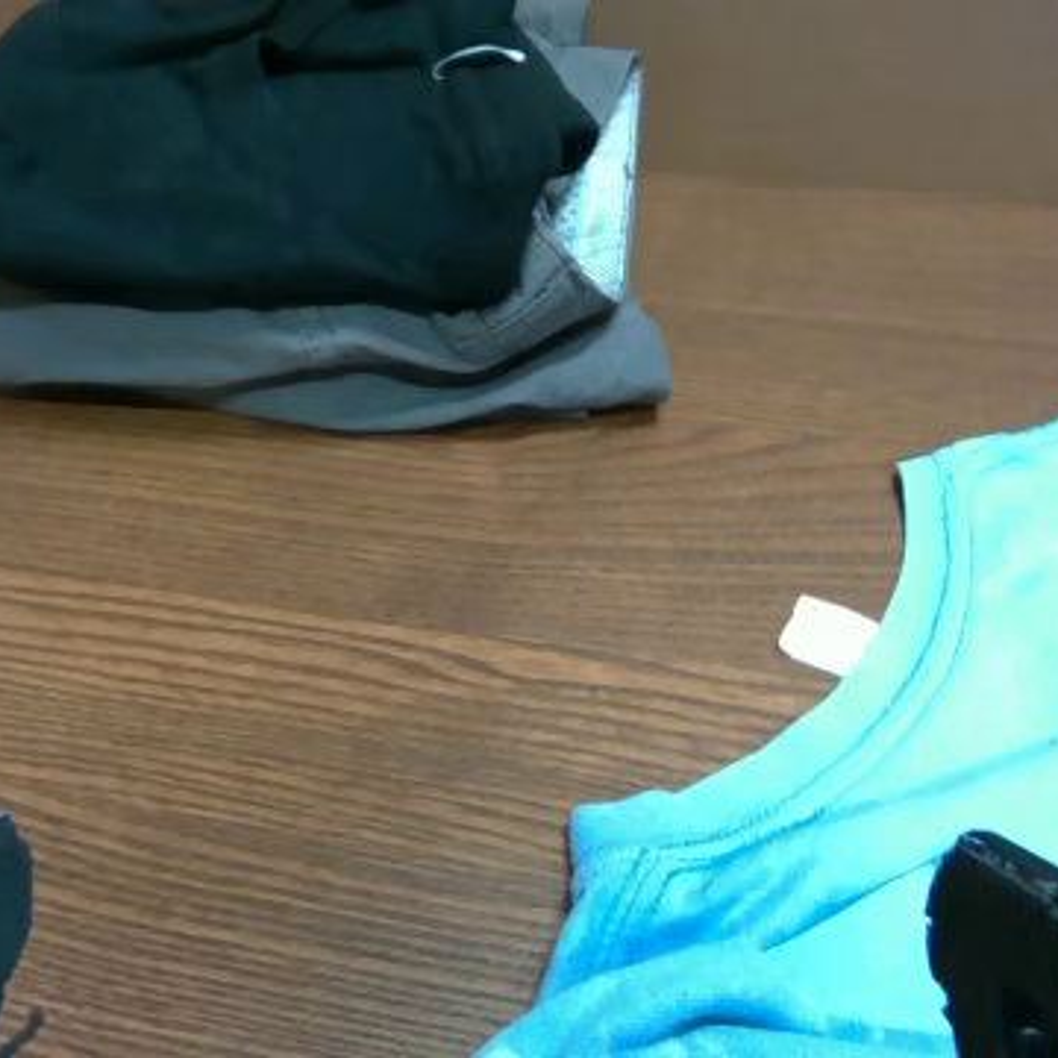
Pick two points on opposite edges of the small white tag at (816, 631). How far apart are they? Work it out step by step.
Real size ≈ 2.2 cm
Edge pixels: (792, 619), (862, 654)
Size in pixels = √((862 - 792)² + (654 - 619)²) = 78 px
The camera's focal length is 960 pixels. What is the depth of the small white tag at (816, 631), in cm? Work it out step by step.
Distance = focal length × real size / size in pixels = 960 × 2.2 / 78 = 27.1 cm
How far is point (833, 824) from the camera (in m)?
0.233
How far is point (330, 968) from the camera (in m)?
0.208
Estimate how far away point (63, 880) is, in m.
0.221
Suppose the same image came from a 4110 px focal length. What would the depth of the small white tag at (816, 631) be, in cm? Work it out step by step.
Distance = focal length × real size / size in pixels = 4110 × 2.2 / 78 = 115.9 cm
